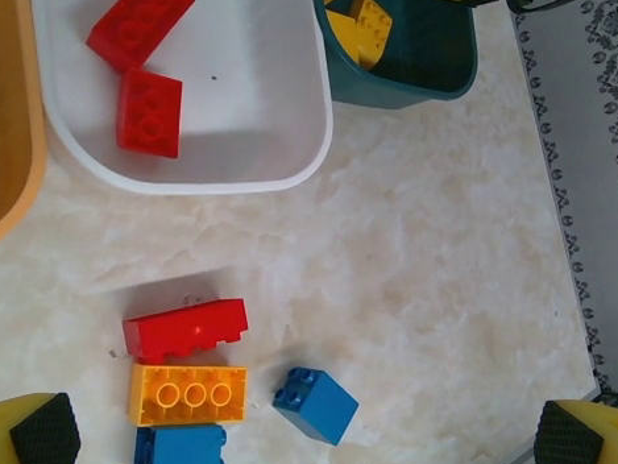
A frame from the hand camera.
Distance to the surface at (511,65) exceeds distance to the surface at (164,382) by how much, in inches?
about 11.1 inches
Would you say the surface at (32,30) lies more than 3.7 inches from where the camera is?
yes
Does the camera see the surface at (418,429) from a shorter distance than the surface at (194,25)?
no
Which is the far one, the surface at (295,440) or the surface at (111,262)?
the surface at (295,440)
